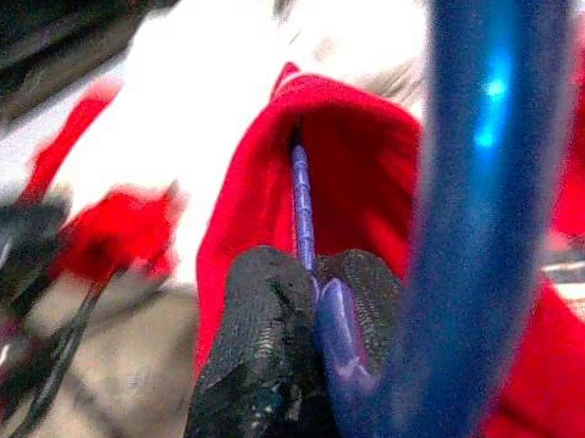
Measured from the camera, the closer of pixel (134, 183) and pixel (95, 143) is pixel (134, 183).
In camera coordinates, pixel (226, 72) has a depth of 51 cm.
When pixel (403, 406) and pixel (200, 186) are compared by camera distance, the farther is pixel (200, 186).
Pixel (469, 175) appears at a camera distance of 5 cm.
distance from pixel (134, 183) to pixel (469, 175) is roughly 45 cm
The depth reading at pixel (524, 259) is 5 cm.
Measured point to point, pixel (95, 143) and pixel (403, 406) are 54 cm apart.
